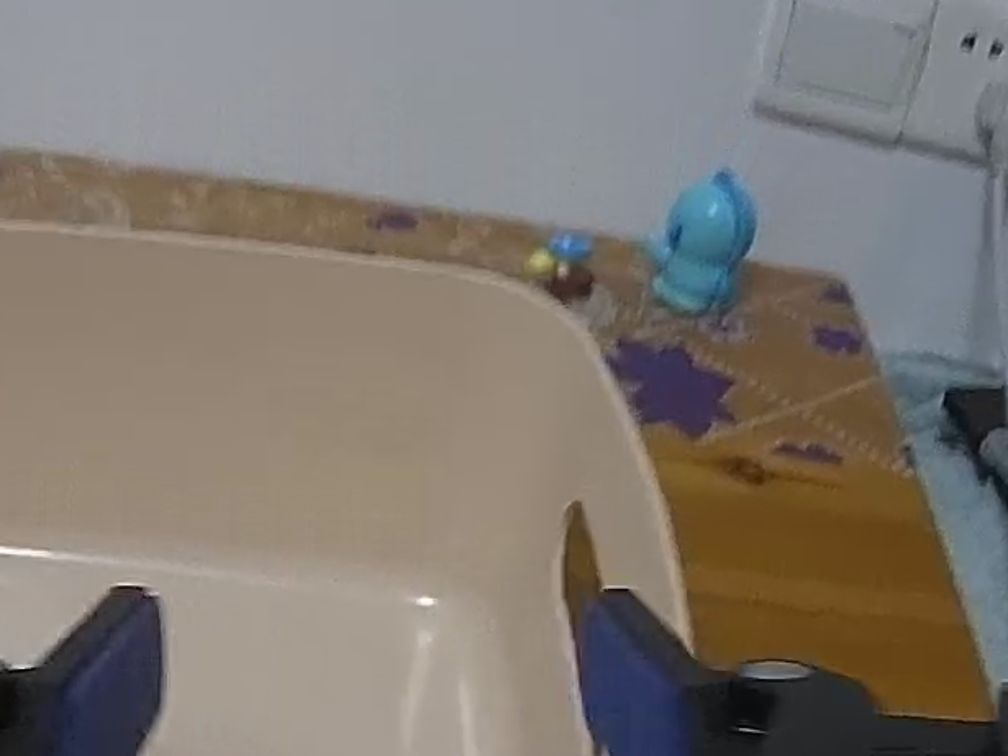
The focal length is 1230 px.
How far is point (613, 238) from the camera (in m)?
0.68
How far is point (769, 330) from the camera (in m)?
0.60
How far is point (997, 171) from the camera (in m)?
0.60
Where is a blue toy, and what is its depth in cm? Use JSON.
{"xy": [703, 236], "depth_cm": 58.9}
